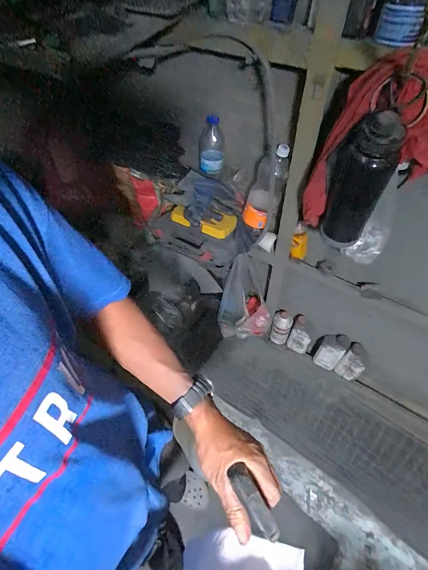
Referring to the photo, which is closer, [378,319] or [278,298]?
[378,319]

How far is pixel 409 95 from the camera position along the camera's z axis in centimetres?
44.4

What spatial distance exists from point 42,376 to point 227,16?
72.4cm

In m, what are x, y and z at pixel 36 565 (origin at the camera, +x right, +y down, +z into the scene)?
(-0.142, 0.224, 0.230)

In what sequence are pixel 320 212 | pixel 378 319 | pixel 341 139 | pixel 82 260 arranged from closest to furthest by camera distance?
pixel 82 260, pixel 341 139, pixel 320 212, pixel 378 319

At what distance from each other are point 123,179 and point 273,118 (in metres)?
0.48

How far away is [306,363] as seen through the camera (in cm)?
130.3

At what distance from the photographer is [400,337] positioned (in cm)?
98.5

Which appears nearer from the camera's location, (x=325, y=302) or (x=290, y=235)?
(x=290, y=235)

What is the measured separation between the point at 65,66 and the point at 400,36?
0.72 m

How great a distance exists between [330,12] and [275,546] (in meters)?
0.74

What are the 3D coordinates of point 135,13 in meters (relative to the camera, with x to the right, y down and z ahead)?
(-0.150, -0.515, 0.546)

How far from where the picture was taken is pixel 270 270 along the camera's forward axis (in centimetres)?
106.2

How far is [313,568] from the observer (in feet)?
3.19

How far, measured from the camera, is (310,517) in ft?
3.43

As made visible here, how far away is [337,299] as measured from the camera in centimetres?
100.6

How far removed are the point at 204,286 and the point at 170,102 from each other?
639 mm

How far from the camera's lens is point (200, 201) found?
2.935 feet

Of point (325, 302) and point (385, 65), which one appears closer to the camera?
point (385, 65)

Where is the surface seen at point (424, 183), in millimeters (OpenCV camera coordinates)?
(462, -222, 632)

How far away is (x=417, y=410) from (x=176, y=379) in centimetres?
119.6

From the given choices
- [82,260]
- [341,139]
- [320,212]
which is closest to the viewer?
[82,260]

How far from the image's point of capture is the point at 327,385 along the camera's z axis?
1.22 meters
